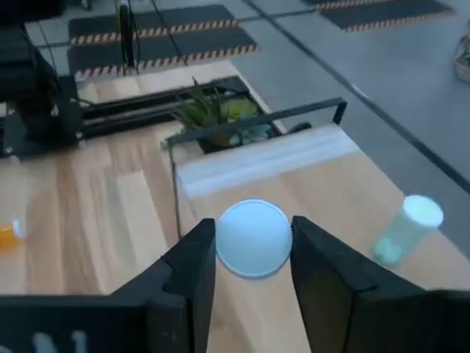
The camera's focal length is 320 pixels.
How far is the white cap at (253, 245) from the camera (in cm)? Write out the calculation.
Physical size ≈ 2.6 cm
Edge pixels: (253, 199), (253, 277)
Size in the image = 277 - 199 = 78 px
Depth = focal length * physical size / size in the image = 320 * 2.6 / 78 = 10.7 cm
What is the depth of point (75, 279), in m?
0.388
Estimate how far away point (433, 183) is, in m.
1.585
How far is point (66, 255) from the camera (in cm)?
40.9
